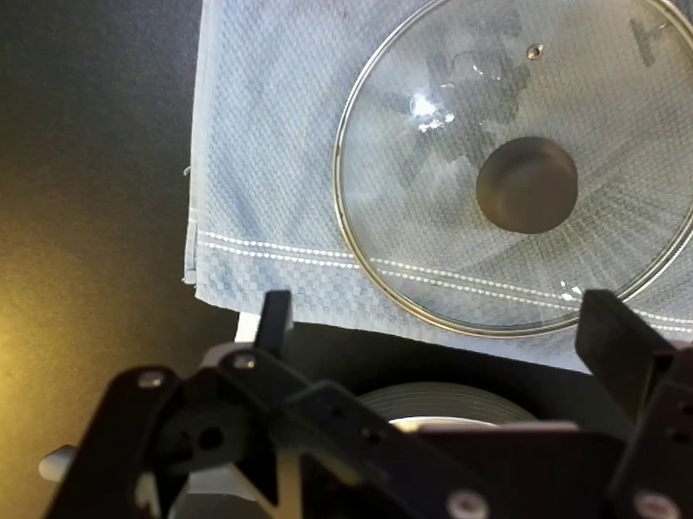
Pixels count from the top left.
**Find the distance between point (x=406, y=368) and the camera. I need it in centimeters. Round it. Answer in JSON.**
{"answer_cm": 46}

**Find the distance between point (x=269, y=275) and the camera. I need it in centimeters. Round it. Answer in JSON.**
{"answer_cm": 43}

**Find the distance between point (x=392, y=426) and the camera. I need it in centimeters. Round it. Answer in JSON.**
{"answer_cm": 9}

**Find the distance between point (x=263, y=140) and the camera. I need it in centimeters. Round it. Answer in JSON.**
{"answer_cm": 38}

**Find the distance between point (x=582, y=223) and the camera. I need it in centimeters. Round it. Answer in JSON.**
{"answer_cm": 39}

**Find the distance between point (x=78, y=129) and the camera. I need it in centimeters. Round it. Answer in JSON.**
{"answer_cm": 40}

